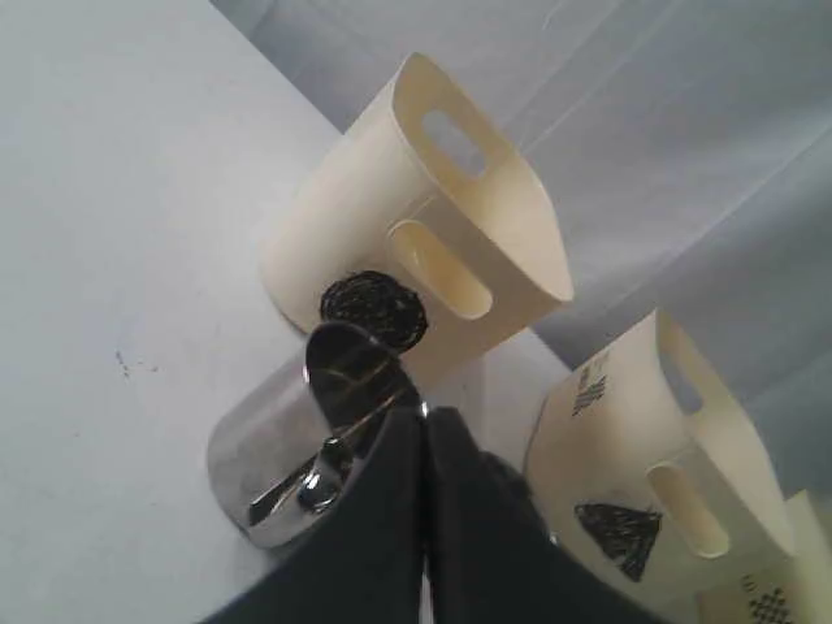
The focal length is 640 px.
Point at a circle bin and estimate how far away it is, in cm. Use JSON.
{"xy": [399, 243], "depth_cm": 38.1}
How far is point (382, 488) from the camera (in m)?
0.09
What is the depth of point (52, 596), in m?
0.22
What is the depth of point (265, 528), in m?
0.29
